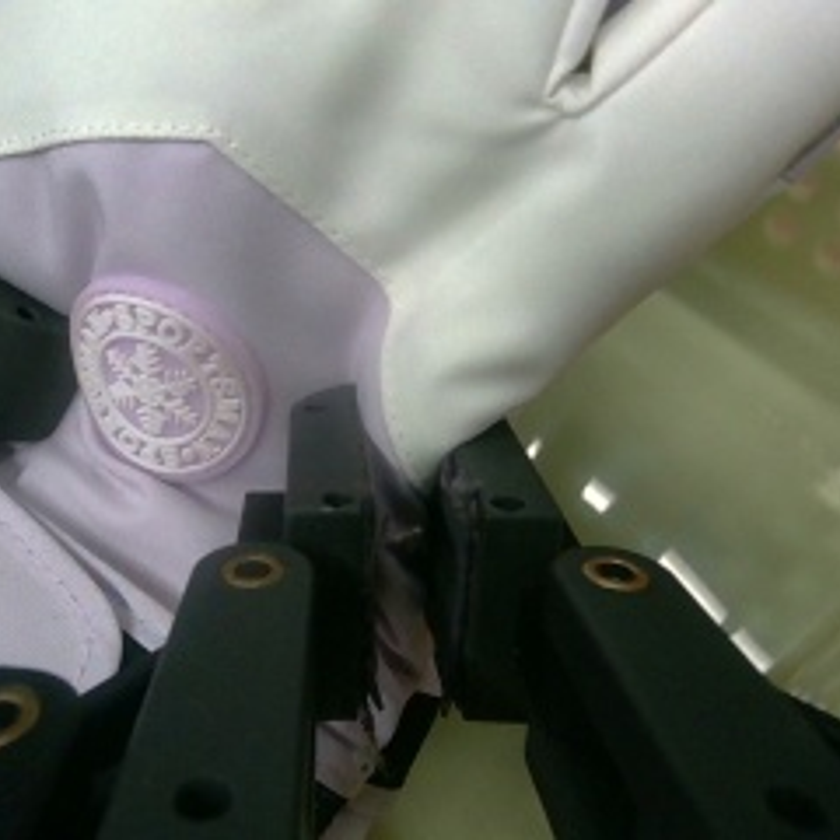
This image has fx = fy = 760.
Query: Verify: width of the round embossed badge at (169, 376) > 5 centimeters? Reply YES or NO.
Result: NO
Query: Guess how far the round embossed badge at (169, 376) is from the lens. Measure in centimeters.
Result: 9.7 centimeters
